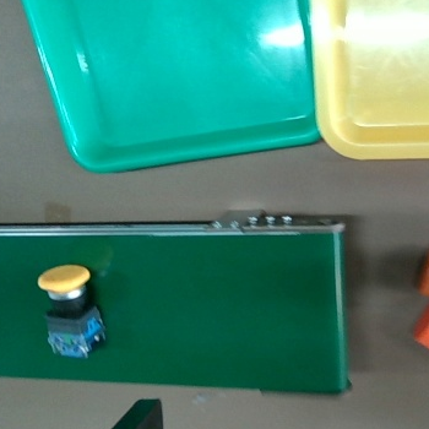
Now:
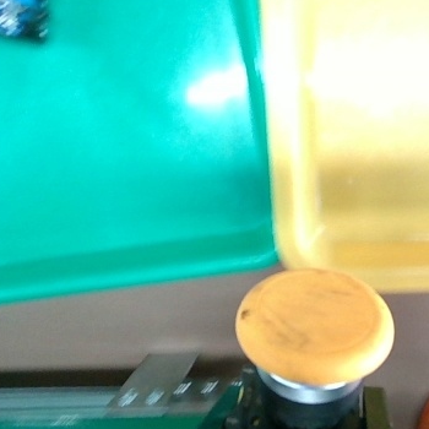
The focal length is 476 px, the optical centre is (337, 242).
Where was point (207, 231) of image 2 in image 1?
[271, 119]
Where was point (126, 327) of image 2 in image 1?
[215, 190]
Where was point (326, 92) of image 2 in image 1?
[354, 15]
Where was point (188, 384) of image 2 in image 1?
[256, 218]
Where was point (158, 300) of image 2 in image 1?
[237, 171]
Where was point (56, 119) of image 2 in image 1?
[171, 39]
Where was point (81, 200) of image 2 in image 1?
[186, 97]
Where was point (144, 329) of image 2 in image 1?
[226, 191]
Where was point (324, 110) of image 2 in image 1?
[353, 29]
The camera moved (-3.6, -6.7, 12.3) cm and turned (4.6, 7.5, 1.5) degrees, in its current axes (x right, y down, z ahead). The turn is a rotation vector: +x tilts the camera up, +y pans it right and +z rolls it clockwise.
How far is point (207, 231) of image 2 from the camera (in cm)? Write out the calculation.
In image 1: (271, 119)
Lens distortion: small
Without the rotation = (271, 119) rotated by (-4.6, -7.5, -1.5) degrees = (205, 159)
Parallax in y = 159 - 231 = -72 px
Pixels from centre = 159 - 242 = -83 px
Depth = (focal length * move down - pixels from centre * move ahead) / parallax = (476 * (-6.7) - (-83) * 12.3) / (-72) = (-3189.2 - (-1020.9)) / (-72) = -2168.3 / (-72) = 30.1 cm
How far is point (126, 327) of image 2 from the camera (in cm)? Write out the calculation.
In image 1: (215, 190)
Lens distortion: small
Without the rotation = (215, 190) rotated by (-4.6, -7.5, -1.5) degrees = (146, 231)
Parallax in y = 231 - 327 = -96 px
Pixels from centre = 231 - 242 = -11 px
Depth = (focal length * move down - pixels from centre * move ahead) / parallax = (476 * (-6.7) - (-11) * 12.3) / (-96) = (-3189.2 - (-135.3)) / (-96) = -3053.9 / (-96) = 31.8 cm
